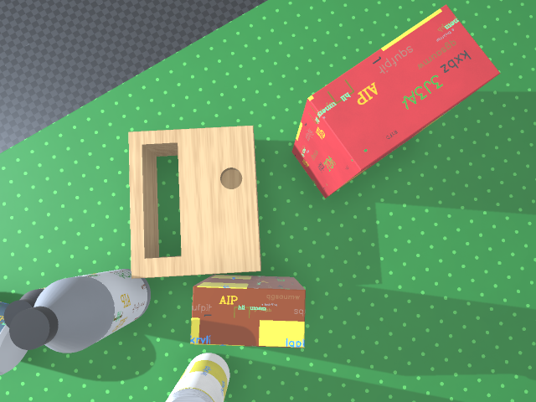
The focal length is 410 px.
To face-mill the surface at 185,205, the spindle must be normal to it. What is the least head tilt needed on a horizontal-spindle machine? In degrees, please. 90
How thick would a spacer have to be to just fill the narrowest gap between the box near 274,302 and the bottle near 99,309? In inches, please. 3
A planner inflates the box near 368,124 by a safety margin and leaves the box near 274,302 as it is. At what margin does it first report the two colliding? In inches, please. 4
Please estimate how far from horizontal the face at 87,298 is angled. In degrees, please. 64
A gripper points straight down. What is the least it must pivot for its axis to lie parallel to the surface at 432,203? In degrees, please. 90
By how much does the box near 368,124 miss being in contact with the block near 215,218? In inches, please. 2
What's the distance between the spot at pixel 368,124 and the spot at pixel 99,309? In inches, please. 11
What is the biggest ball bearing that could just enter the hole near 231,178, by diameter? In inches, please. 1
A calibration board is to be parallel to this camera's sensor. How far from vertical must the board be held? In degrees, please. 84
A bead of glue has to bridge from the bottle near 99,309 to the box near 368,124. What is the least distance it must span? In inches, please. 10
